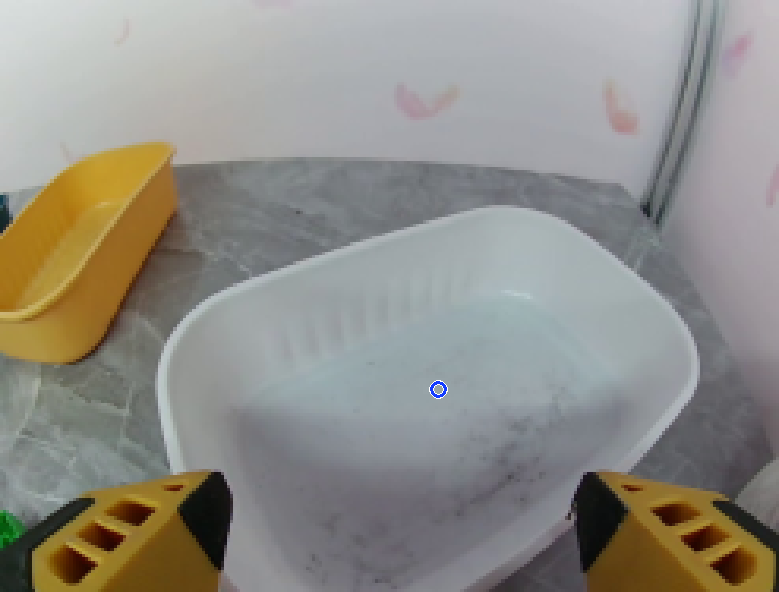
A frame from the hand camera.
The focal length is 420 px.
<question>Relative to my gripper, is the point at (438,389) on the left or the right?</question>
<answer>Right.</answer>
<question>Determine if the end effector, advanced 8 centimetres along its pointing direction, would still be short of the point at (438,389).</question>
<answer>Yes.</answer>
